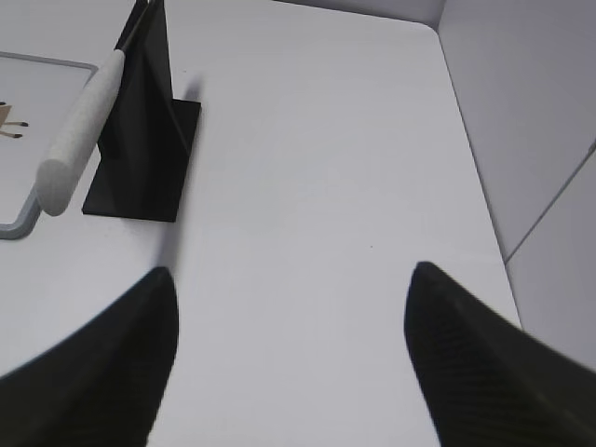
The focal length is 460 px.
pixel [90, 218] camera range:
16 inches
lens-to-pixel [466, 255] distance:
17 inches
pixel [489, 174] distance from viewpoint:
19 inches
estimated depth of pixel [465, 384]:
3 inches
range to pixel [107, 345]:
3 inches
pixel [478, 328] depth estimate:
3 inches
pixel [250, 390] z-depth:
13 inches
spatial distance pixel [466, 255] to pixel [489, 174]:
4 inches
